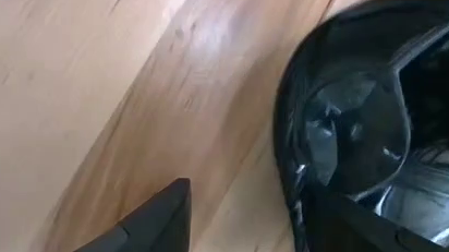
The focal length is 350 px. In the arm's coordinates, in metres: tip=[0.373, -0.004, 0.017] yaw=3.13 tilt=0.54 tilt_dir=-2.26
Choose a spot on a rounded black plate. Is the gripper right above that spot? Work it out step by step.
Rounded black plate: pixel (393, 124)
Spot straight below the gripper: (244, 196)
Offset right in the picture ≈ 0.035 m
Offset up in the picture ≈ 0.021 m
Picture right, in the arm's axes = (cos(yaw), sin(yaw)) = (cos(3.13), sin(3.13)) = (-1.000, 0.012)
Picture up, in the arm's axes = (-sin(yaw), cos(yaw)) = (-0.012, -1.000)
Move = offset right * picture right + offset up * picture up = 0.035 * (-1.000, 0.012) + 0.021 * (-0.012, -1.000) = (-0.035, -0.021) m
Target = tip + move = (0.373, -0.004) + (-0.035, -0.021) = (0.338, -0.025) m
Distance to move = sqrt((-0.035)^2 + (-0.021)^2) = 0.041 m
Lined up (within 0.02 m)? 0.041 >= 0.02, so no
